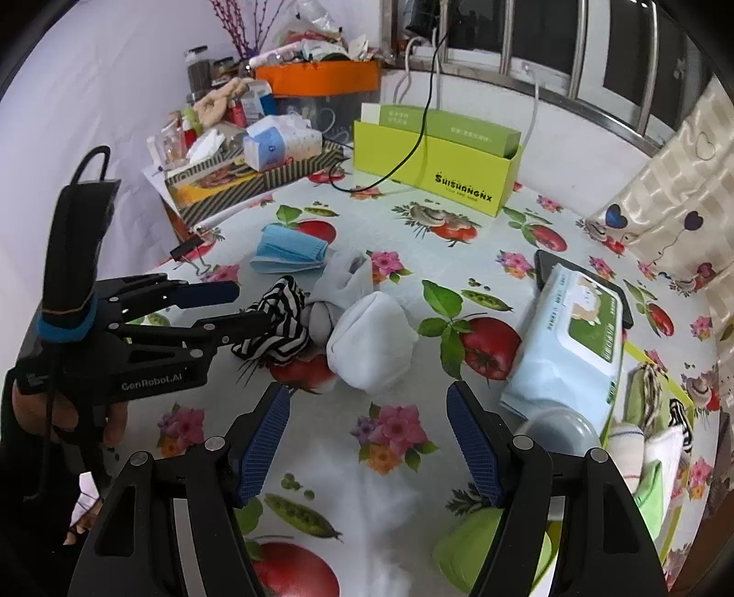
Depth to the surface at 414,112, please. Looks like 0.338 meters.
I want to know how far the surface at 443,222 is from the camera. 0.358 meters.
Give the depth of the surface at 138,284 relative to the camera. 0.167 meters from the camera.
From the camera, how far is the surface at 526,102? 0.347 meters or so.
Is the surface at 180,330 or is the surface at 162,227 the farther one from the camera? I'd go with the surface at 162,227.
